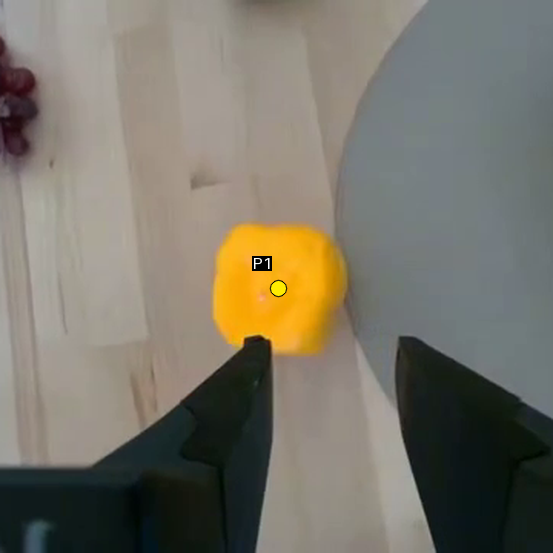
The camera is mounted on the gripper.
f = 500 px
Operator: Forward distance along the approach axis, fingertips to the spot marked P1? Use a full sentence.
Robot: The remaining forward travel before the fingers are even with the spot marked P1 is 11.5 centimetres.
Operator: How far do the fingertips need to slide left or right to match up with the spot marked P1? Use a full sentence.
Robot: Laterally, the spot marked P1 lies away from the gripper tips by 1.1 centimetres to the left.
